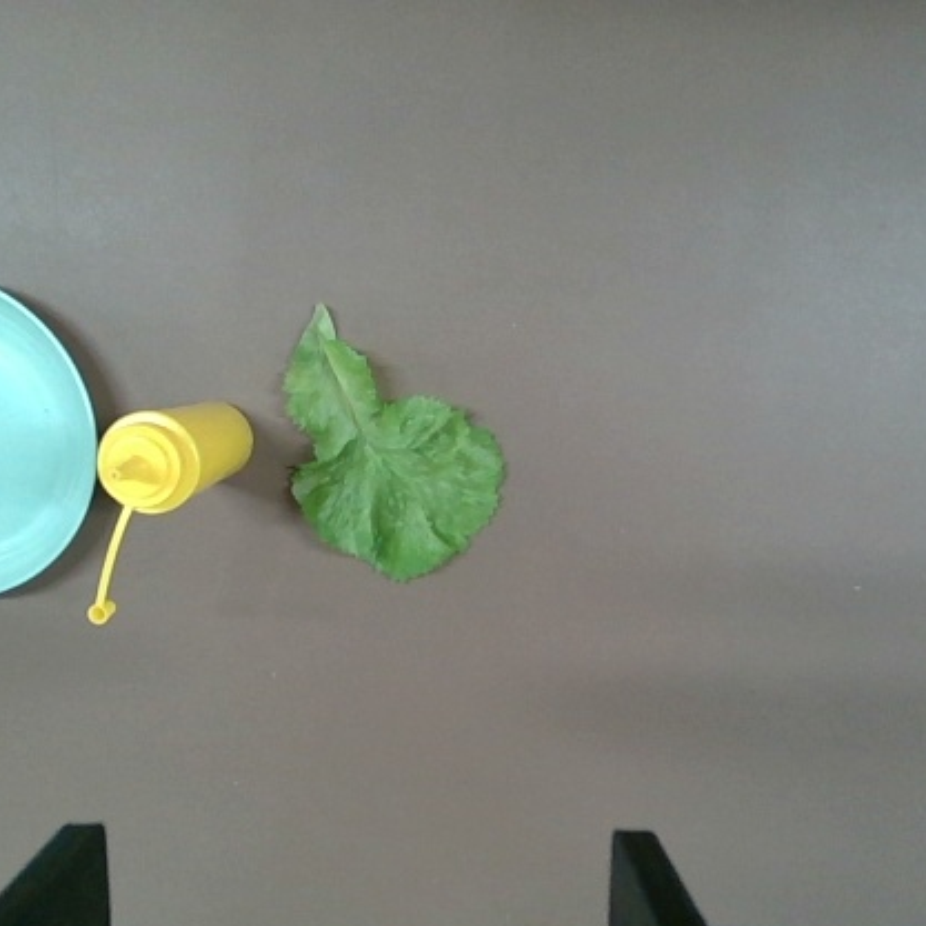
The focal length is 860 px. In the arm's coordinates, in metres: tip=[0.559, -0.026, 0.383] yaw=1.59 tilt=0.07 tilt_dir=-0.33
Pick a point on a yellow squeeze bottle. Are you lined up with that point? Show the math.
Yellow squeeze bottle: at (158, 456)
Spot straight below the gripper: (413, 525)
Gap right in the picture ≈ -0.111 m
Gap up in the picture ≈ 0.056 m
Picture right, in the arm's axes = (cos(yaw), sin(yaw)) = (cos(1.59), sin(1.59)) = (-0.019, 1.000)
Picture up, in the arm's axes = (-sin(yaw), cos(yaw)) = (-1.000, -0.019)
Move = gap right × picture right + gap up × picture up = -0.111 × (-0.019, 1.000) + 0.056 × (-1.000, -0.019) = (-0.054, -0.112) m
Goal = tip + move = (0.559, -0.026) + (-0.054, -0.112) = (0.505, -0.138) m
Distance to move = √((-0.054)² + (-0.112)²) = 0.124 m
Lined up (within 0.02 m)? 0.124 ≥ 0.02, so no
